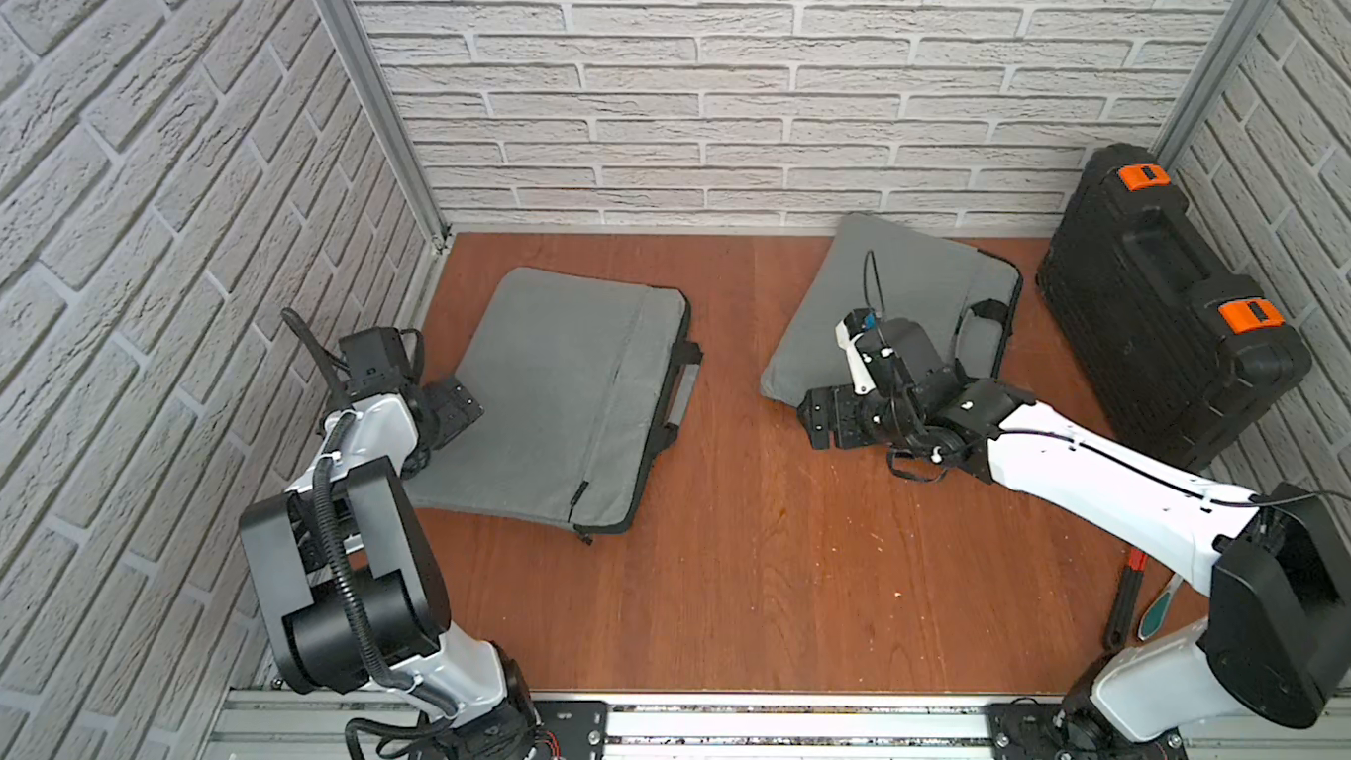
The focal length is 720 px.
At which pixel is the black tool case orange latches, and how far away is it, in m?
(1168, 339), 0.855 m
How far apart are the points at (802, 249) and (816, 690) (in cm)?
66.5
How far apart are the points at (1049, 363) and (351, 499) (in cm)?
94.1
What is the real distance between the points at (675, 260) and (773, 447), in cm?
38.4
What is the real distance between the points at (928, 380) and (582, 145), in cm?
72.0
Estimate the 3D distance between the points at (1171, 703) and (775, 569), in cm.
43.1
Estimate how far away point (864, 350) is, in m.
0.671
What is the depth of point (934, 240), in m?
1.206
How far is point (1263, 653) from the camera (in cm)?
43.8
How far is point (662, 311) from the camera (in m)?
1.087
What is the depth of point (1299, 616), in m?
0.433
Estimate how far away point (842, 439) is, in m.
0.760
